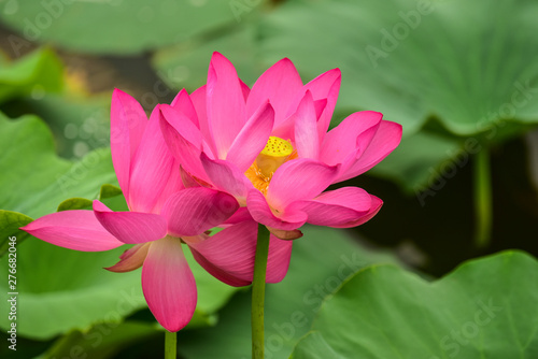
- how far away is the pink petal seen at (x=125, y=133) from the yellow seed pod seen at (x=273, y=155)
Tell me briefly.
- Roughly 10.6 centimeters.
- What's the z-distance of the point at (x=428, y=299) from the camera? Answer in a sentence.
- That's 99.0 centimeters.
- From the camera's point of view, is the pink petal seen at (x=125, y=133) more than 100 centimeters away?
- no
- What's the camera's distance to the yellow seed pod? Answer in a sentence.
- I'd estimate 70.4 centimeters.
- checking depth order, the point at (x=104, y=167) or the point at (x=357, y=213) nearer the camera? Tell me briefly.
- the point at (x=357, y=213)
